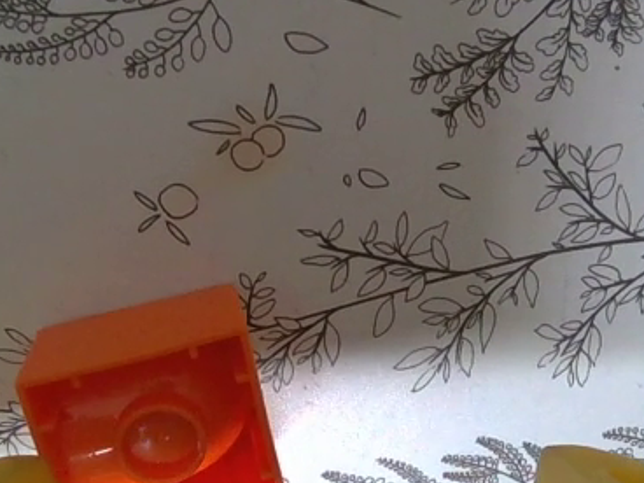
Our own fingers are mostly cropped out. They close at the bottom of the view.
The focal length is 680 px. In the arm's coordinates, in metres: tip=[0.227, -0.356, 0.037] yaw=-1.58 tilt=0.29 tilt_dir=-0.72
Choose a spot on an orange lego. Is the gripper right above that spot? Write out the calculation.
Orange lego: at (144, 412)
Where the gripper would land: (280, 442)
Error right in the image ≈ -0.020 m
Error up in the image ≈ 0.009 m
Image right, in the arm's axes = (cos(yaw), sin(yaw)) = (cos(-1.58), sin(-1.58)) = (-0.009, -1.000)
Image up, in the arm's axes = (-sin(yaw), cos(yaw)) = (1.000, -0.009)
Move = error right * image right + error up * image up = -0.020 * (-0.009, -1.000) + 0.009 * (1.000, -0.009) = (0.009, 0.020) m
Target = tip + move = (0.227, -0.356) + (0.009, 0.020) = (0.236, -0.336) m
Distance to move = sqrt(0.009^2 + 0.020^2) = 0.022 m
Lined up (within 0.02 m)? 0.022 >= 0.02, so no
